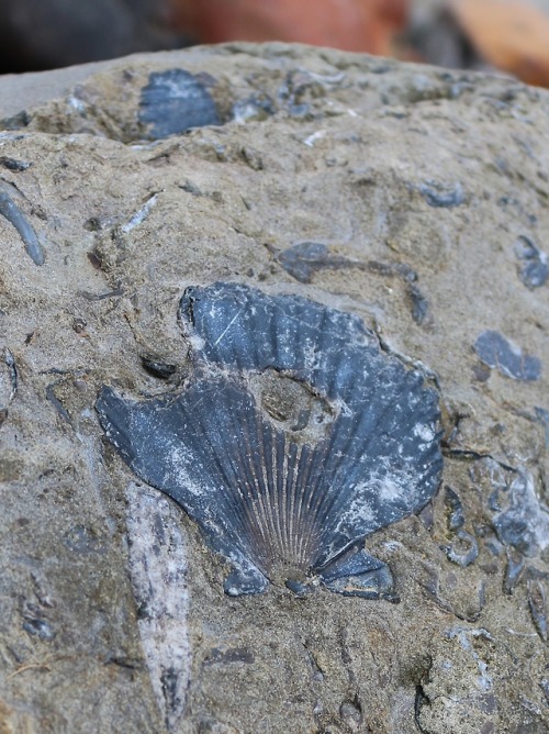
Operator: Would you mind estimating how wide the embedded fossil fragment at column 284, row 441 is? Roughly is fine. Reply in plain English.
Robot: I'd say 6cm.
